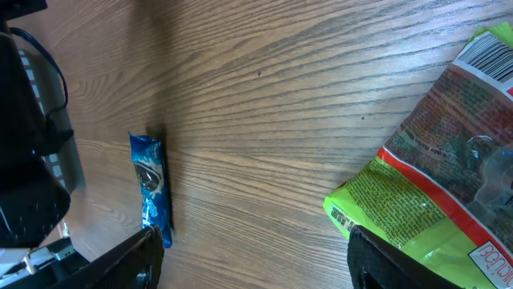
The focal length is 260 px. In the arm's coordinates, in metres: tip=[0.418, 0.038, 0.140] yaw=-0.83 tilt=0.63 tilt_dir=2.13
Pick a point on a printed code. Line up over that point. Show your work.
Printed code: at (489, 54)
Spot straight below the gripper: (362, 140)
Error right in the picture ~ 0.061 m
Error up in the picture ~ 0.065 m
Picture right, in the arm's axes = (cos(yaw), sin(yaw)) = (cos(-0.83), sin(-0.83)) = (0.675, -0.738)
Picture up, in the arm's axes = (-sin(yaw), cos(yaw)) = (0.738, 0.675)
Move = error right * picture right + error up * picture up = 0.061 * (0.675, -0.738) + 0.065 * (0.738, 0.675) = (0.089, -0.001) m
New position = tip + move = (0.418, 0.038) + (0.089, -0.001) = (0.507, 0.037) m
Distance to move = sqrt(0.089**2 + (-0.001)**2) = 0.089 m
Lined up before the move (within 0.02 m)? 0.089 >= 0.02, so no
